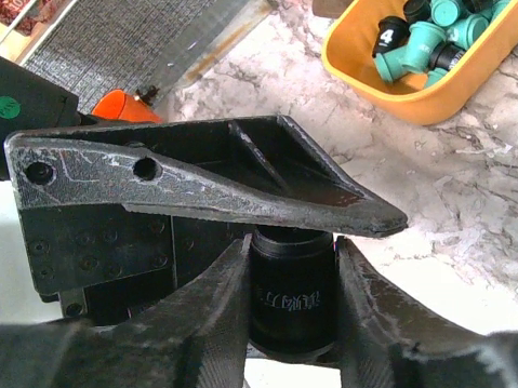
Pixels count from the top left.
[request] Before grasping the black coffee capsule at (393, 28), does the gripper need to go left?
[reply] no
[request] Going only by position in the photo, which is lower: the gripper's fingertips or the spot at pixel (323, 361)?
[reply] the spot at pixel (323, 361)
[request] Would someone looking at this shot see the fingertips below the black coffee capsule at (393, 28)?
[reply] yes
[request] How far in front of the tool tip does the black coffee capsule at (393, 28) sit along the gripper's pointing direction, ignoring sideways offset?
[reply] approximately 34.2 centimeters
